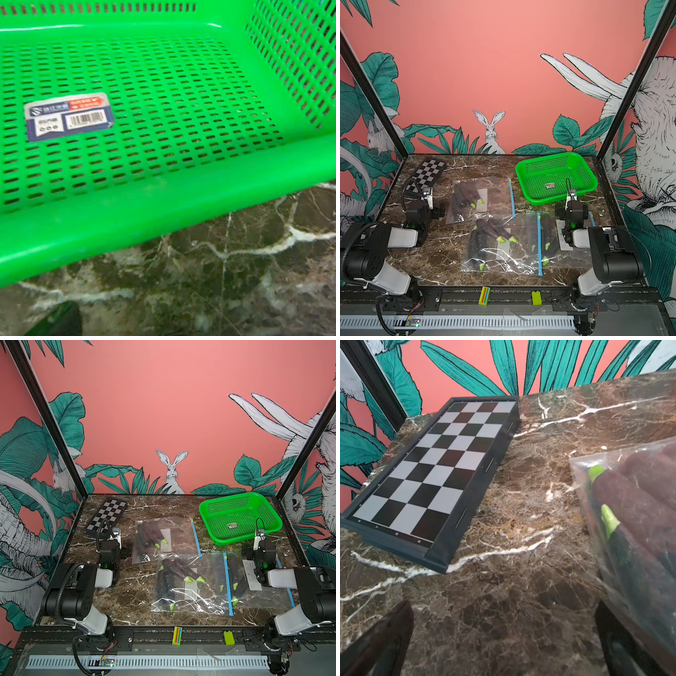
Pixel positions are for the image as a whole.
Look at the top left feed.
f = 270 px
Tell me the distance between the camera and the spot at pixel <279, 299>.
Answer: 15.5 centimeters.
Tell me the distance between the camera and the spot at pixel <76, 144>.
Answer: 20.0 centimeters.
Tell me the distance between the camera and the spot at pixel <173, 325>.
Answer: 14.7 centimeters.
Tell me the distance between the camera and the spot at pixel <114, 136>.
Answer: 20.5 centimeters.
